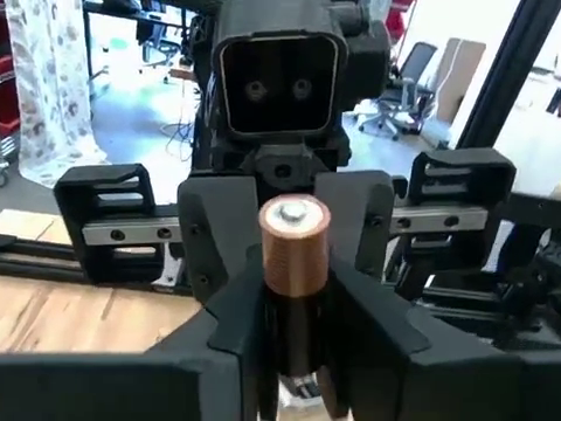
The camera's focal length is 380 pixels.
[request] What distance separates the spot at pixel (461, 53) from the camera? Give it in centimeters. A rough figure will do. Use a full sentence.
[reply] The camera sees the spot at pixel (461, 53) at a depth of 375 cm.
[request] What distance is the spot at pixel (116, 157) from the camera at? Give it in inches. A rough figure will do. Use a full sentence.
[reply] In this image, the depth of the spot at pixel (116, 157) is roughly 110 in.
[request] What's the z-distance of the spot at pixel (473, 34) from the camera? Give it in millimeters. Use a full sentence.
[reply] The range from the camera to the spot at pixel (473, 34) is 3745 mm.
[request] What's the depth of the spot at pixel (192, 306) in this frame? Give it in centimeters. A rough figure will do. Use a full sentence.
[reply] Measured from the camera, the spot at pixel (192, 306) is 65 cm away.
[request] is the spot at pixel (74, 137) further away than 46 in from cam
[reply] Yes.
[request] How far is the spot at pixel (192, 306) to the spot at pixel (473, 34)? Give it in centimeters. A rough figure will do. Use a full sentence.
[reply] The distance separating the spot at pixel (192, 306) and the spot at pixel (473, 34) is roughly 415 cm.
